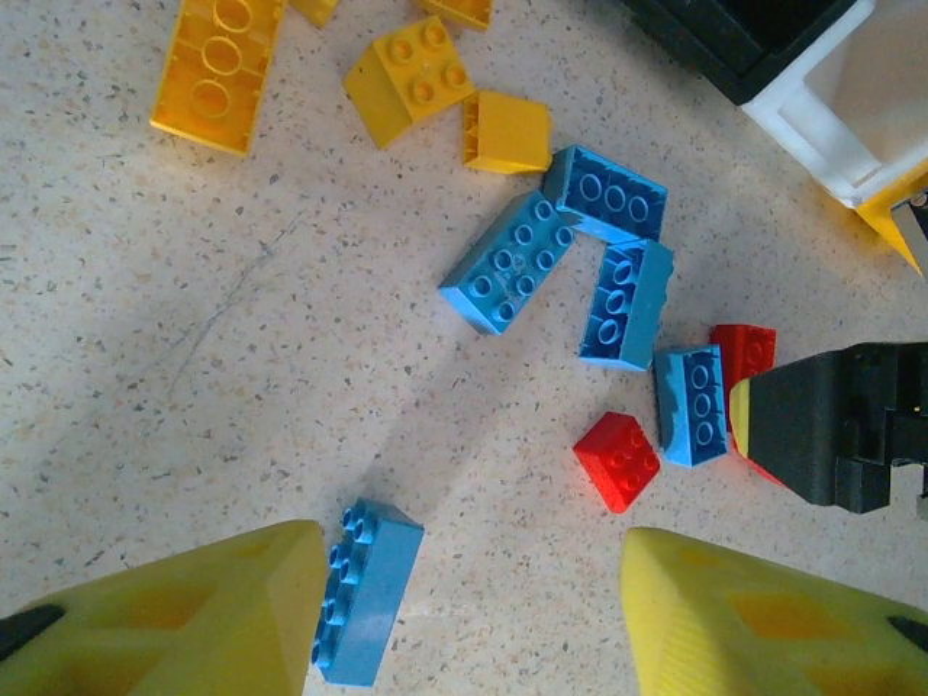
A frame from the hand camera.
Q1. Which is closer to where the photo was taken from, the red plastic brick at (x=616, y=456) or the long blue brick at (x=503, y=268)?
A1. the long blue brick

Q2. would the long blue brick at (x=503, y=268) be more than 2 centimetres across
(yes/no)
A2. yes

Q3. How much jaw opening does the red plastic brick at (x=616, y=456) require?
A3. 3.5 centimetres

Q4. How long is the long blue brick at (x=503, y=268) physically?
A4. 6.4 centimetres

